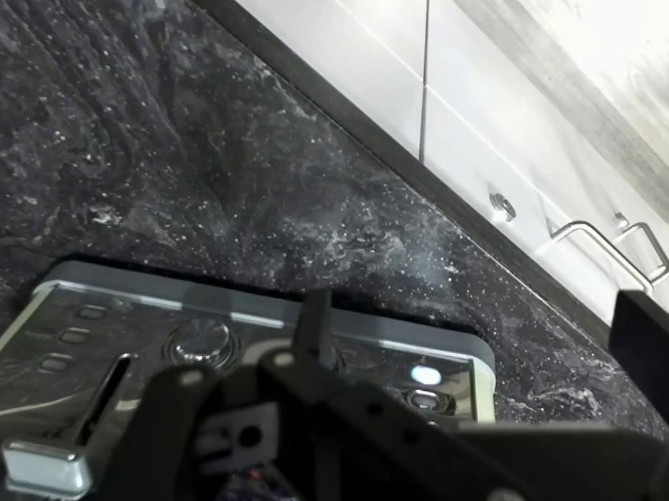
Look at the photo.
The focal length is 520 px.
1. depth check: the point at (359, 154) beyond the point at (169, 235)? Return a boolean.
false
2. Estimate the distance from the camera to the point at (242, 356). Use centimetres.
about 27.3 centimetres
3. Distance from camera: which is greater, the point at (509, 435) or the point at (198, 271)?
the point at (198, 271)
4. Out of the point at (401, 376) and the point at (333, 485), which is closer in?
the point at (333, 485)
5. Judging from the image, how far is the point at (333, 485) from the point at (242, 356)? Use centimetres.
about 18.0 centimetres
